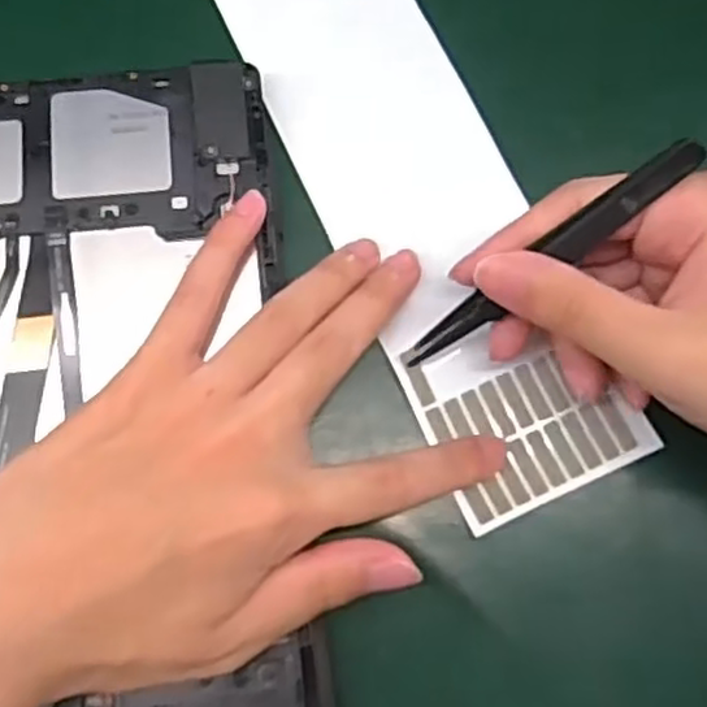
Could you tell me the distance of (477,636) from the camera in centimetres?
28.8

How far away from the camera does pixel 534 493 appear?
0.985ft

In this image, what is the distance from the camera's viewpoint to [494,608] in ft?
0.955

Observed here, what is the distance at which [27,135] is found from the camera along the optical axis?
29.5 cm

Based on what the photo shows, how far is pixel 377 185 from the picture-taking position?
0.317 m

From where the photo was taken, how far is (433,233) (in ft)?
1.025

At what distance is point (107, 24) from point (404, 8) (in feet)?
0.388

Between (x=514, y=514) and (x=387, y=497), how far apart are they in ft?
0.171

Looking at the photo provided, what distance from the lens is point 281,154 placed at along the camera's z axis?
1.029ft

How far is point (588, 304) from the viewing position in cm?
25.8

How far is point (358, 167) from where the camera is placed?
1.043ft

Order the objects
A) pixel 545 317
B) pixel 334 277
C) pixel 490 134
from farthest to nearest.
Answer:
pixel 490 134
pixel 334 277
pixel 545 317

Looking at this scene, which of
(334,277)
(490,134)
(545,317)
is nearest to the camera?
(545,317)

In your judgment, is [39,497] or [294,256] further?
[294,256]

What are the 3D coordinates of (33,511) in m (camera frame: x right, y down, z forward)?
(-0.085, 0.041, 0.232)

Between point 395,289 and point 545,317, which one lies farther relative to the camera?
point 395,289

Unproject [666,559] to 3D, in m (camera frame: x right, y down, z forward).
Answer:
(0.104, 0.067, 0.304)

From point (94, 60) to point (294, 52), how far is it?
0.262ft

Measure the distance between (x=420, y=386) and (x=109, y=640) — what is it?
12.8 centimetres

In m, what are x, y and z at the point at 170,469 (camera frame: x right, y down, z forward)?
(-0.050, 0.031, 0.241)

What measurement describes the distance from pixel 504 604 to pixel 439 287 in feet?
0.346

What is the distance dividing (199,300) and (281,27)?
0.126 meters
